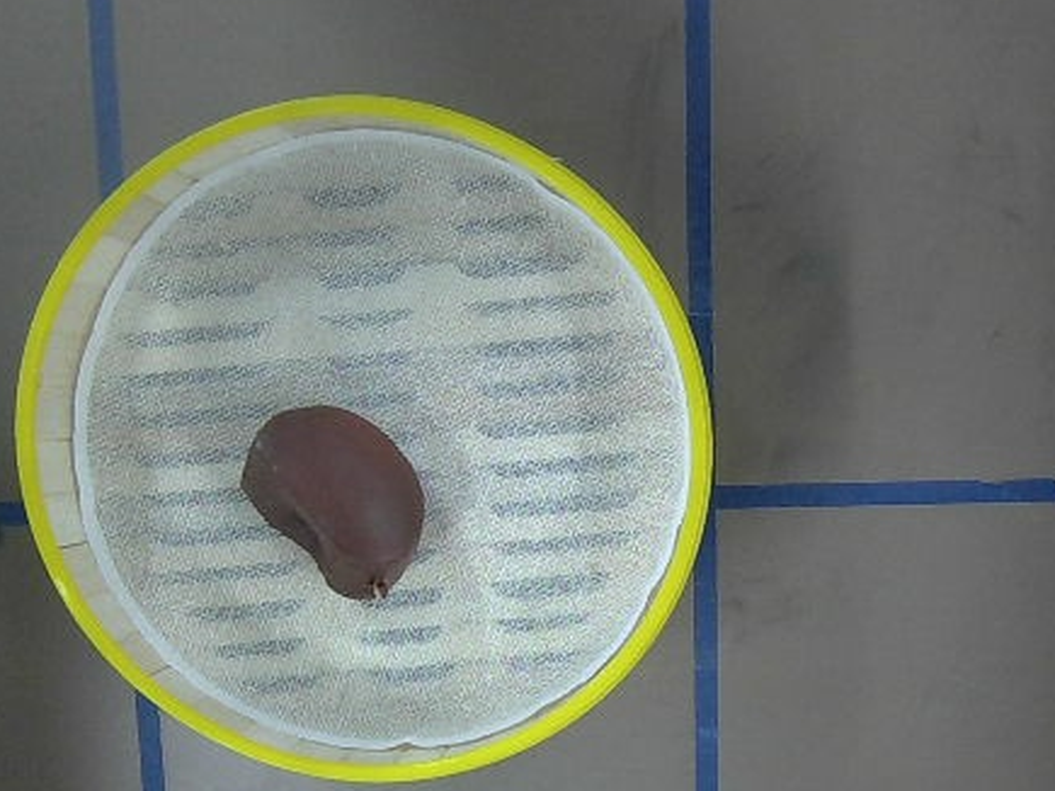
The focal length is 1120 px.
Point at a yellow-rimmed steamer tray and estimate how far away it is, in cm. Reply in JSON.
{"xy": [379, 258], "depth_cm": 38.7}
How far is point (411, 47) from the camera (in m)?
0.453
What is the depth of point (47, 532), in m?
0.378
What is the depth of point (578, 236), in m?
0.376
